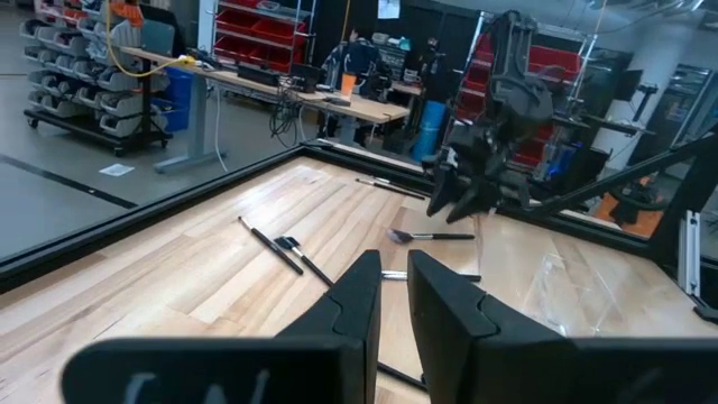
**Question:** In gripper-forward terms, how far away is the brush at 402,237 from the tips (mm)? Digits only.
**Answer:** 398

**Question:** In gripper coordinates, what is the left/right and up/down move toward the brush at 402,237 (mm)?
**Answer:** right 48, down 175

